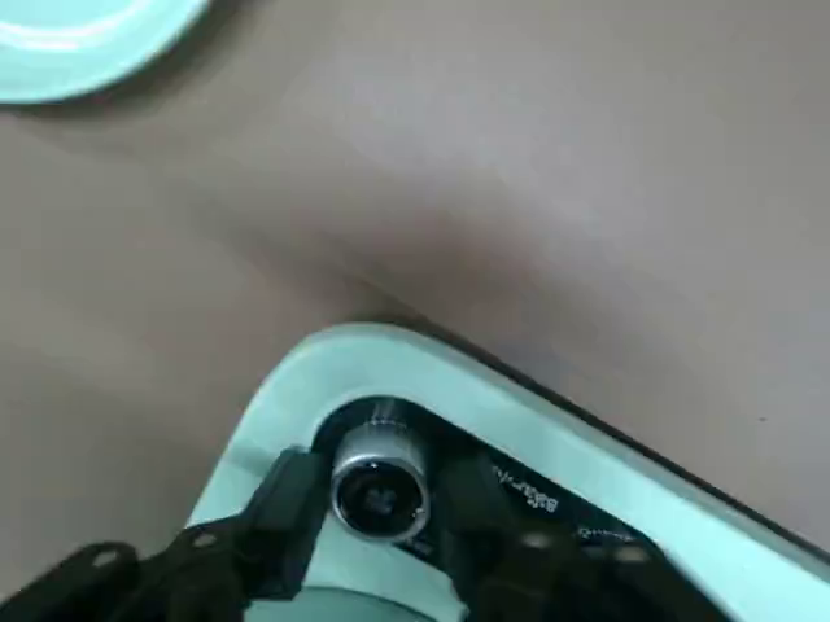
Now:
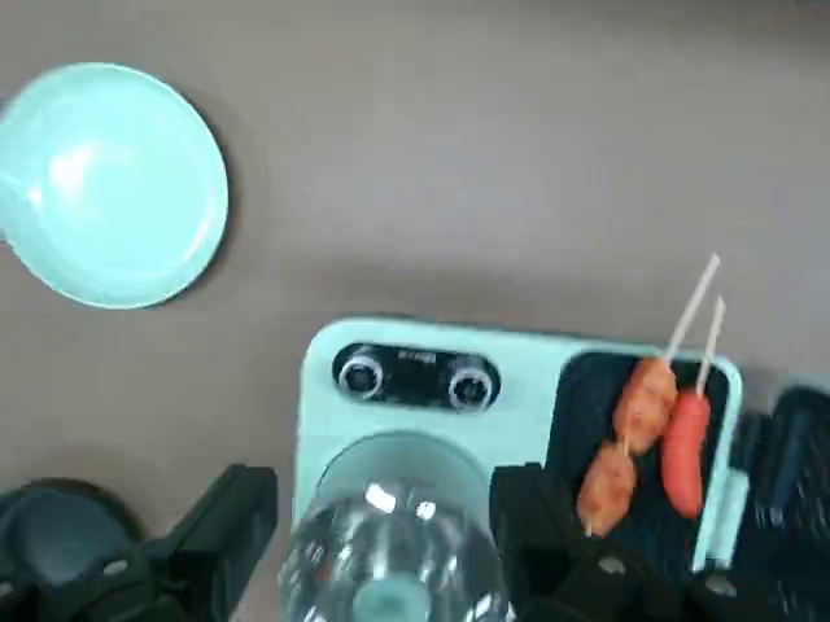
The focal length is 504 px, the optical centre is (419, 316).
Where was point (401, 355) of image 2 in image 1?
[484, 468]
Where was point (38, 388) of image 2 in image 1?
out of view
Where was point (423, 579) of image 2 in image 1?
out of view
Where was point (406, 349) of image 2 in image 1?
[501, 457]
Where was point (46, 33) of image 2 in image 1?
out of view
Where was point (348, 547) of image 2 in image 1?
out of view
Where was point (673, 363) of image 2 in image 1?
out of view
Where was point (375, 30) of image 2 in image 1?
out of view
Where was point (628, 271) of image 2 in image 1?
out of view
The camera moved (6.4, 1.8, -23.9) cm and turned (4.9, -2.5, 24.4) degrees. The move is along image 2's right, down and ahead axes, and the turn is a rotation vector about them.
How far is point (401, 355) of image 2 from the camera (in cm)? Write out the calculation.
Same point in image 1: (484, 468)
Lens distortion: small
Without the rotation = (484, 468) rotated by (-4.9, 2.5, -24.4) degrees = (576, 470)
Disparity in x = 576 - 401 = 175 px
Pixels from centre = 576 - 419 = 157 px
Depth = (focal length · move right - pixels from centre · move ahead) / disparity = (504 · 6.4 - 157 · (-23.9)) / 175 = (3225.6 - (-3752.3)) / 175 = 6977.9 / 175 = 39.9 cm
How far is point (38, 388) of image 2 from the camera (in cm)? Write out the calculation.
Same point in image 1: out of view, so can't triangulate
Estimated depth ≈ 46.5 cm
